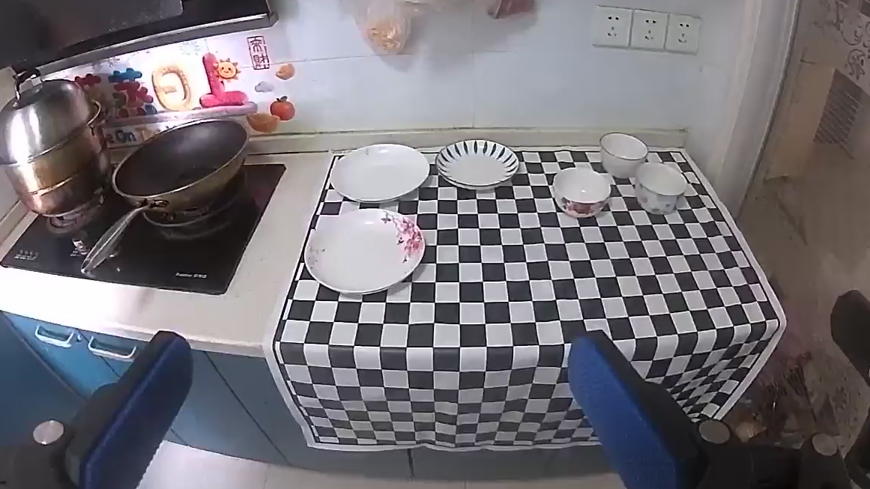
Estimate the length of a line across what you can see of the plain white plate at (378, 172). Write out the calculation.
Actual span: about 21.5 cm
Edges: (330, 177), (429, 171)
Apparent span = sqrt((429 - 330)^2 + (177 - 171)^2) = 99 px
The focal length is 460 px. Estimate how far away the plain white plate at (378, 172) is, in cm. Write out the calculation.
Distance from the camera = focal length * actual span / apparent span = 460 * 21.5 / 99 = 99.9 cm
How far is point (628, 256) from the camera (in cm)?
71.9
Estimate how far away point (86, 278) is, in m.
0.824
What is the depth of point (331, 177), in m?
0.992
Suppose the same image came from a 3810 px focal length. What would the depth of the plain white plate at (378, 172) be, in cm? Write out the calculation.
Distance from the camera = focal length * actual span / apparent span = 3810 * 21.5 / 99 = 827.4 cm
